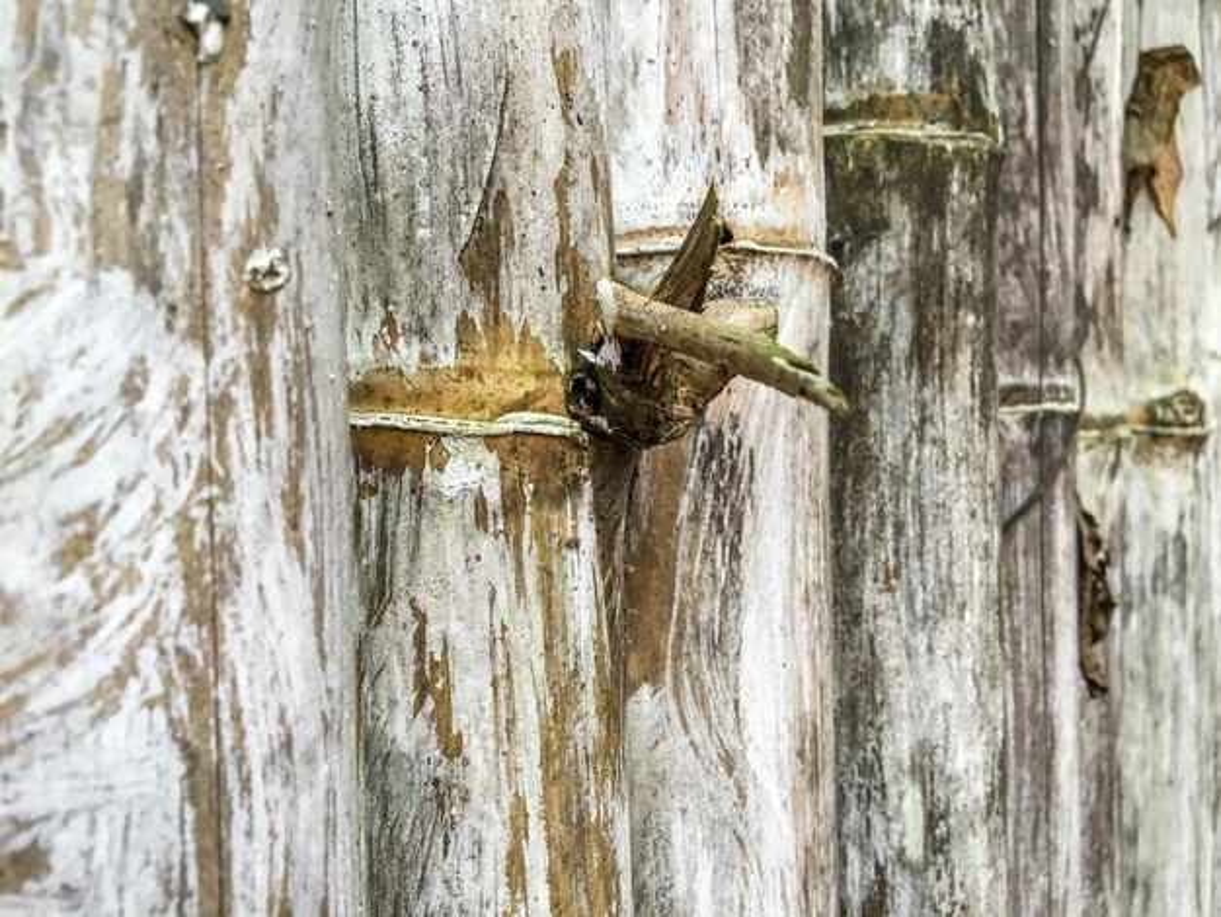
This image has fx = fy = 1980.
| closer one (the wooden knot seen at (683, 350), the dried leaf fragment seen at (1155, 129)) | The wooden knot |
| the dried leaf fragment seen at (1155, 129) / the wooden knot seen at (683, 350) distance | 42.9 cm |
| the dried leaf fragment seen at (1155, 129) end-to-end length | 8.7 cm |
